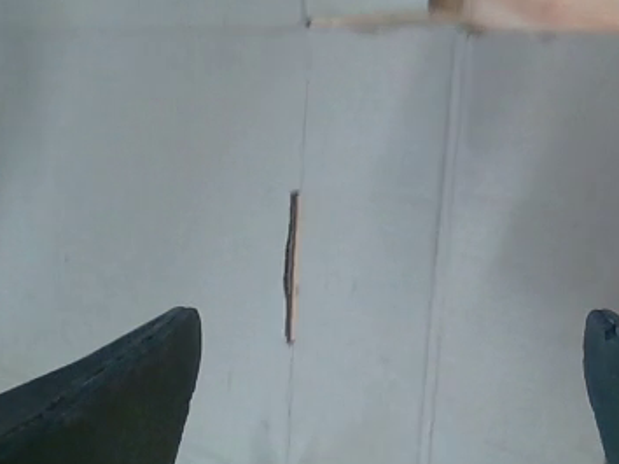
What's the distance to point (215, 293) from the camera position?
295 mm.
When you look at this picture and think about how far things are from the camera, which would you say is nearer, point (215, 235) or point (469, 393)?
Point (469, 393).
Which one's further back, point (172, 317) or point (474, 303)?
Point (474, 303).
Camera-to-point (432, 375) range?
235 mm.
What's the distance to point (390, 361) from the camera position?
245 mm.
Roughly how far is point (215, 235) from point (215, 293) in the actual scene?
25 mm.
How much is the distance from point (172, 317) to point (390, 361)?
120 mm.
